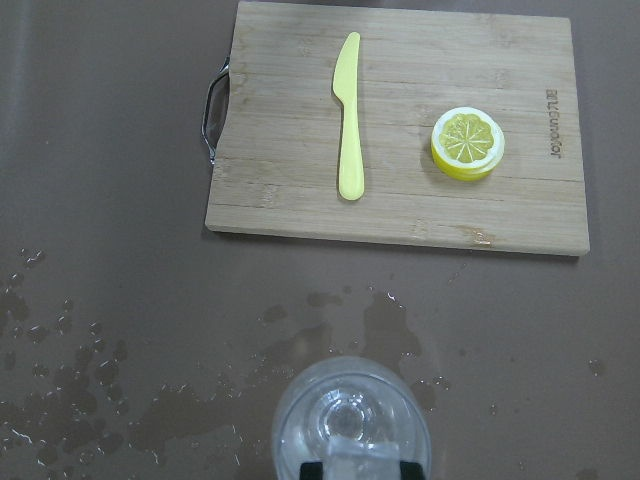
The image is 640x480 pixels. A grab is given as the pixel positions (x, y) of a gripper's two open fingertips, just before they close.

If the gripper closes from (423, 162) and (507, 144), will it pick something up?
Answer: Yes

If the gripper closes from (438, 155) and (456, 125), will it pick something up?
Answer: No

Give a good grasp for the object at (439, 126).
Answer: [[422, 125], [507, 170]]

